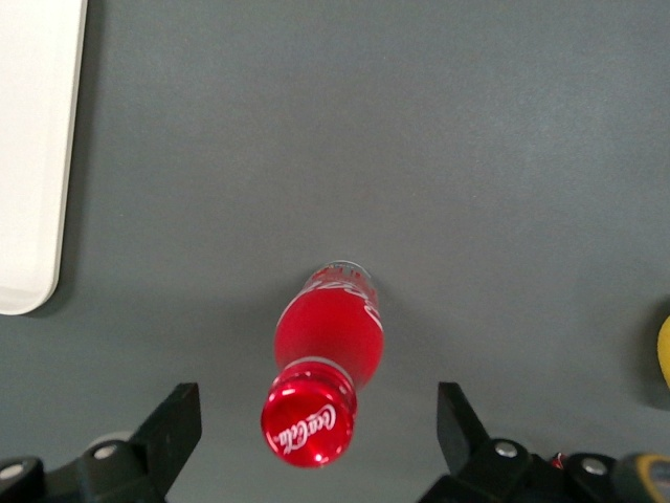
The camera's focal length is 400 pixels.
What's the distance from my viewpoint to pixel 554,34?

The estimated depth of pixel 554,34 from the camera is 11.0 inches.

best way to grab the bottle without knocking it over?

Grip it gently around the body.

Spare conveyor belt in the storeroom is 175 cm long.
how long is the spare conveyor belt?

The spare conveyor belt is 175 cm long.

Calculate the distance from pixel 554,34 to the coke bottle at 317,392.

The actual distance between pixel 554,34 and the coke bottle at 317,392 is close to 11.7 inches.

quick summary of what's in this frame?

A wrist or gripper camera looks down at a red Coca-Cola bottle between two black gripper fingers, with part of a white tray at the left and a bit of something yellow at the right edge.

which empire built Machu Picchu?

The Inca Empire

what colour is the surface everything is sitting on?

The surface is grey.

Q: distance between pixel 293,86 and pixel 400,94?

Going straight from pixel 293,86 to pixel 400,94 covers 3.0 inches.

